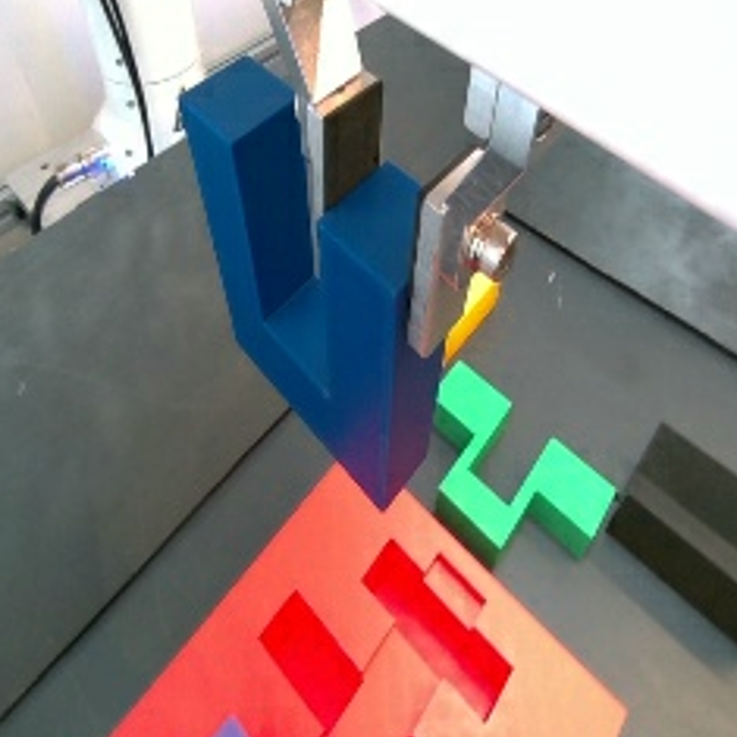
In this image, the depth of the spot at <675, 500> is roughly 43 centimetres.
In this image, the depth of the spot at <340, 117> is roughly 13 centimetres.
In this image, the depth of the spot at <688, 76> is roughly 6 centimetres.
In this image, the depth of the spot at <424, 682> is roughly 32 centimetres.
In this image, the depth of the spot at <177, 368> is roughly 41 centimetres.
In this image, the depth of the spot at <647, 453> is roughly 44 centimetres.
